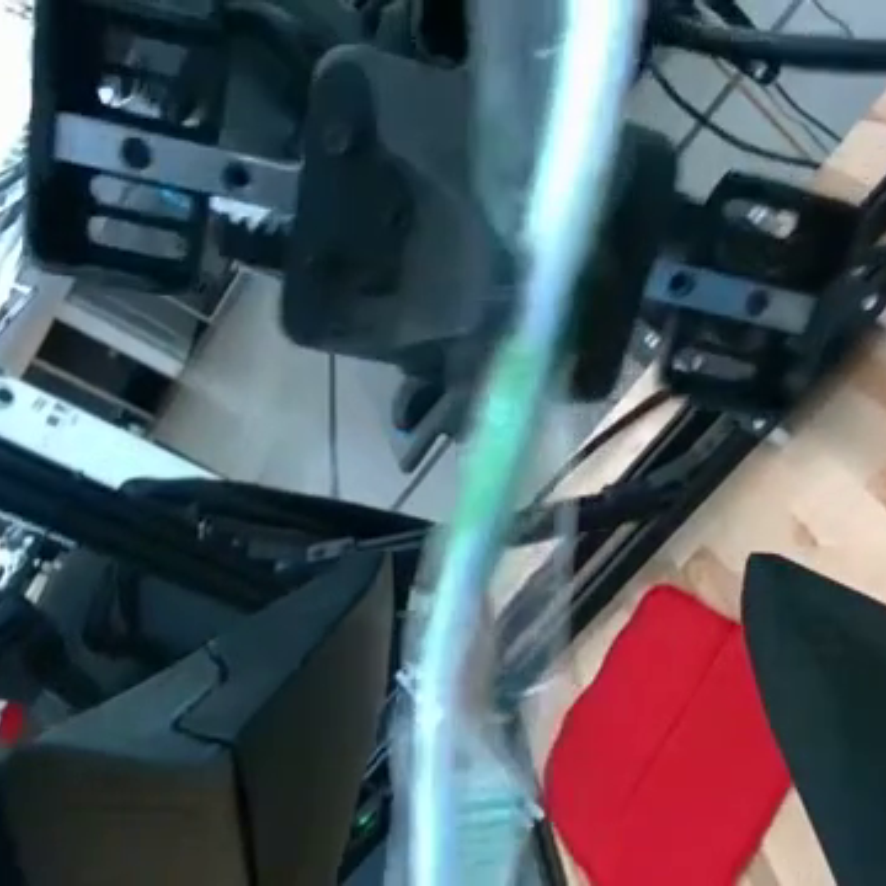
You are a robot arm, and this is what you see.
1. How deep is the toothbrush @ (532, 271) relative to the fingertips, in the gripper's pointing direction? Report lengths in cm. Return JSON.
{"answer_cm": 0.6}
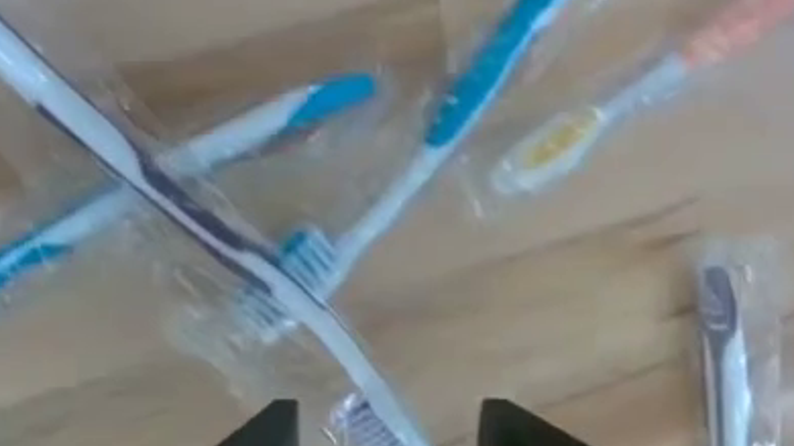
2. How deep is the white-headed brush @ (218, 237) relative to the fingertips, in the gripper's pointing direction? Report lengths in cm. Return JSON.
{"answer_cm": 6.2}
